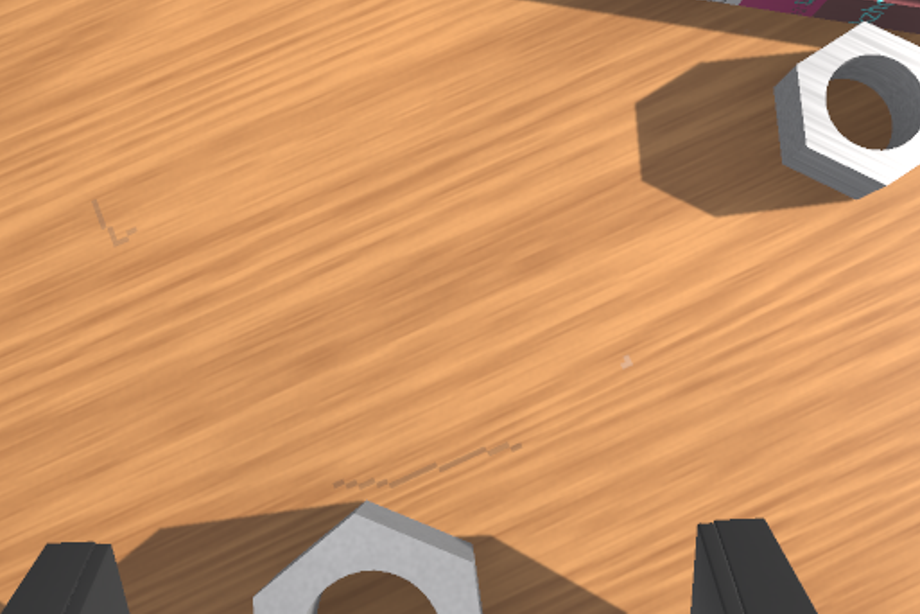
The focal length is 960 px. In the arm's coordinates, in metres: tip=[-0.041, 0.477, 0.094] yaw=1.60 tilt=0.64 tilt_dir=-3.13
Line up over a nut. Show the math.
Nut: at (901, 90)
Where the gripper would land if it went straight down: (412, 562)
Gap right in the picture ≈ 0.068 m
Gap up in the picture ≈ 0.059 m
Picture right, in the arm's axes = (cos(yaw), sin(yaw)) = (cos(1.60), sin(1.60)) = (-0.029, 1.000)
Picture up, in the arm's axes = (-sin(yaw), cos(yaw)) = (-1.000, -0.029)
Move = gap right * picture right + gap up * picture up = 0.068 * (-0.029, 1.000) + 0.059 * (-1.000, -0.029) = (-0.061, 0.066) m
Target = tip + move = (-0.041, 0.477) + (-0.061, 0.066) = (-0.102, 0.543) m
Length of the move = sqrt((-0.061)^2 + 0.066^2) = 0.090 m
Lined up to begin with (within 0.02 m)? 0.090 >= 0.02, so no
